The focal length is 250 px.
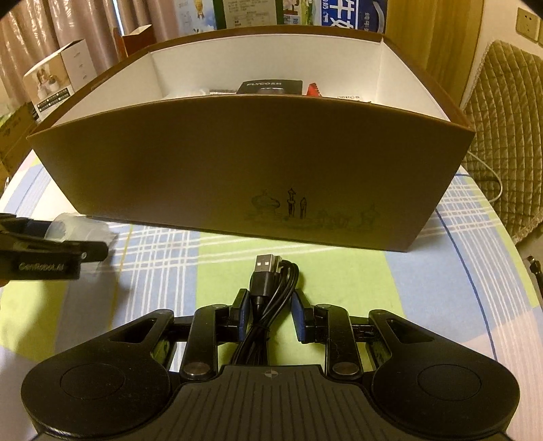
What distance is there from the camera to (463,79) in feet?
1.735

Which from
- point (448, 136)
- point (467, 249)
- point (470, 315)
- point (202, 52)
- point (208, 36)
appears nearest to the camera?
point (448, 136)

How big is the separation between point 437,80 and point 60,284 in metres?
0.964

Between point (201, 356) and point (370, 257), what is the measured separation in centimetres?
15.7

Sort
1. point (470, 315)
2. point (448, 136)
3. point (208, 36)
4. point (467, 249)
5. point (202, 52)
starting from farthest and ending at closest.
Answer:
1. point (202, 52)
2. point (208, 36)
3. point (467, 249)
4. point (470, 315)
5. point (448, 136)

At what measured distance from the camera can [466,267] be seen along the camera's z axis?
170mm

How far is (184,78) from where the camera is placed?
319mm

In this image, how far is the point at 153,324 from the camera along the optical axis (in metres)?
0.079

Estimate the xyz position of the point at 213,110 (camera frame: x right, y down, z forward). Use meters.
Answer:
(-0.029, -0.061, 0.113)

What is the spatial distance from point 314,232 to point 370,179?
0.064 metres

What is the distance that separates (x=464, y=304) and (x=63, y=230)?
1.192 ft

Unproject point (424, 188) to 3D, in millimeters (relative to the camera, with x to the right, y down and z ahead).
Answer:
(90, -27, 128)

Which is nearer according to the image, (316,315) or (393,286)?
(316,315)

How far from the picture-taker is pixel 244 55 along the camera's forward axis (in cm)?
28.0

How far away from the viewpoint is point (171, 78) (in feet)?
1.048

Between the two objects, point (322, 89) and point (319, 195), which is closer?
point (319, 195)

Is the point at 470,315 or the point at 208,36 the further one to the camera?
the point at 208,36

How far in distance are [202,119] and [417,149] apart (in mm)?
111

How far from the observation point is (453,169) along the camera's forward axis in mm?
111

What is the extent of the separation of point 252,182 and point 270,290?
0.214 ft

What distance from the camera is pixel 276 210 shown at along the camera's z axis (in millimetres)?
171

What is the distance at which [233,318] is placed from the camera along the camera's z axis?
9.8 cm

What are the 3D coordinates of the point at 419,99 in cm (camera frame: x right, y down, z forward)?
(11.6, -10.6, 15.3)
